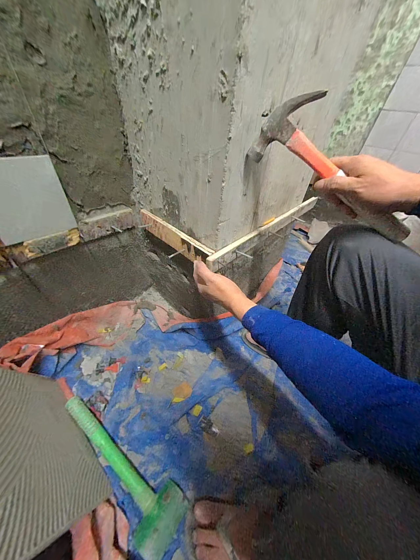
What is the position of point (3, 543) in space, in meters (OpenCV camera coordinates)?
(-0.214, 0.273, 0.198)

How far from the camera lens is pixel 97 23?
1.148ft

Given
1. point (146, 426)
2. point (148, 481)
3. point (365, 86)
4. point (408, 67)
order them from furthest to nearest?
point (365, 86)
point (408, 67)
point (146, 426)
point (148, 481)

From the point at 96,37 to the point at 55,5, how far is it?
0.063 meters

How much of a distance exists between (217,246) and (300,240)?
108.8cm

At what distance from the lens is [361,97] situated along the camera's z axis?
41.16 inches

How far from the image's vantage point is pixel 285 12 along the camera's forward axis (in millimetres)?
262

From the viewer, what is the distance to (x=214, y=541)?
349 millimetres

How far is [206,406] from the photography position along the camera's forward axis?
0.540m

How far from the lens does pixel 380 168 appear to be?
0.273m

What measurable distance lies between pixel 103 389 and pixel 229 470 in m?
0.381

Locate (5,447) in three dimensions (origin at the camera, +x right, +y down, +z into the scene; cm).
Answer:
(-28.9, 23.7, 27.0)

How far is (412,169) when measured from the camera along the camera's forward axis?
1050 millimetres

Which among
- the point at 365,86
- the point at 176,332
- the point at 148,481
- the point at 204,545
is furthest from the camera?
the point at 365,86

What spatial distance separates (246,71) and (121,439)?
0.757 meters

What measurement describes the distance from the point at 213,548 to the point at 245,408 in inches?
9.89

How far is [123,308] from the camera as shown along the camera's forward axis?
2.334 ft

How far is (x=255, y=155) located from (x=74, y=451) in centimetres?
67.8

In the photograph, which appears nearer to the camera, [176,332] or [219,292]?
[219,292]

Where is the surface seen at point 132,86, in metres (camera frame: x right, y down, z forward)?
(-0.156, -0.391, 0.386)

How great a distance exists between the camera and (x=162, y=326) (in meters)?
0.707

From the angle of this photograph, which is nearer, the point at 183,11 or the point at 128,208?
the point at 183,11

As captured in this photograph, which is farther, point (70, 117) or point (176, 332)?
point (176, 332)
